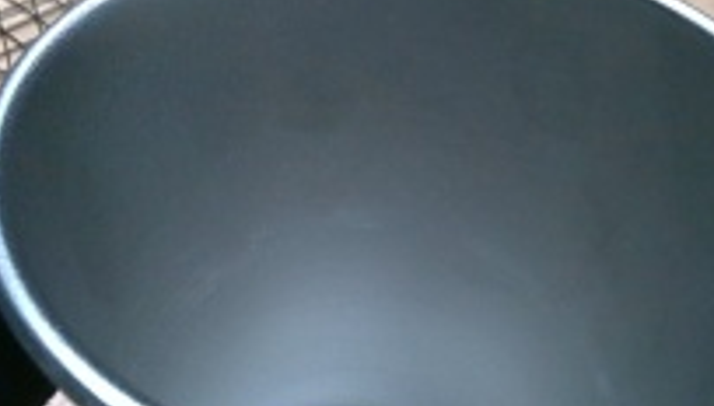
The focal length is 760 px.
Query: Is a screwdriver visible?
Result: No, there isn't one.
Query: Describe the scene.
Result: A blurry close-up shows a round, smooth, dark grey object with a shiny pale rim filling most of the view. A crisscross pattern of dark lines on a light brown background shows in the top left corner, and there is a black area at the lower left.
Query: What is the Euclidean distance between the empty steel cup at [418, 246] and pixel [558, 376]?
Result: About 0.030 meters.
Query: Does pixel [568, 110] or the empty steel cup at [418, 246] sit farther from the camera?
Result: The empty steel cup at [418, 246].
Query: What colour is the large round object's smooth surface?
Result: It is dark grey with a slight bluish tint.
